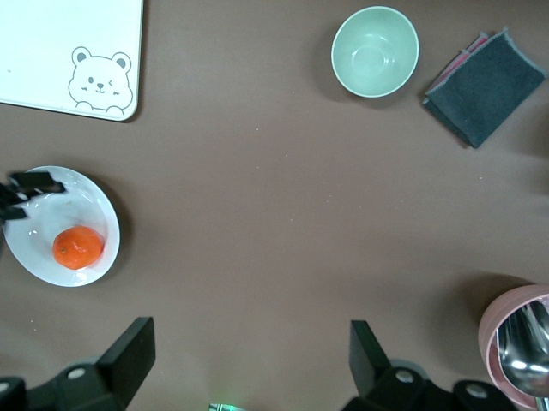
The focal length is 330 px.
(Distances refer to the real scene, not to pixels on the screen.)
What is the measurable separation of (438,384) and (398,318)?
156mm

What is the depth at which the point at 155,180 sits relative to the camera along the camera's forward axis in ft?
1.921

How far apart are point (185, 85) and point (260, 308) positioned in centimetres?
41.5

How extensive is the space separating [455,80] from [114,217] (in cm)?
59.6

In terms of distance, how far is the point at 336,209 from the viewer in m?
0.563

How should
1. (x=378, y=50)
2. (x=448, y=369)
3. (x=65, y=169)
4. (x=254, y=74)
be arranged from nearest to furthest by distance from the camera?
(x=378, y=50) → (x=254, y=74) → (x=65, y=169) → (x=448, y=369)

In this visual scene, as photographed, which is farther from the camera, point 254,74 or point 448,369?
point 448,369

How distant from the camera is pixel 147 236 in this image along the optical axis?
61.0 centimetres

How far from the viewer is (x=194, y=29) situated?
52.6cm

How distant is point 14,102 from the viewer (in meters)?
0.580

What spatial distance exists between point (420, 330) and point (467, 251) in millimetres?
164

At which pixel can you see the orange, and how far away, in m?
(78,247), 0.563 m

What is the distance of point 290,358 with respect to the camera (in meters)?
0.632

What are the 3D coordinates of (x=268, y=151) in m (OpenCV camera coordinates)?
(-0.013, -0.092, 0.554)

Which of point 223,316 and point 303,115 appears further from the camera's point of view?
point 223,316

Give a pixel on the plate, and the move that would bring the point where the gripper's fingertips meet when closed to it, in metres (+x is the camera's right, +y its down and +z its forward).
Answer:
[96, 205], offset (-0.312, -0.061, 0.428)

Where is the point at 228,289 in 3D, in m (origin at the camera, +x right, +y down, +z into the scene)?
(-0.089, 0.154, 0.615)

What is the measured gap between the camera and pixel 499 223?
54.0 centimetres

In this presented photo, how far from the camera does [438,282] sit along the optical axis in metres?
0.571
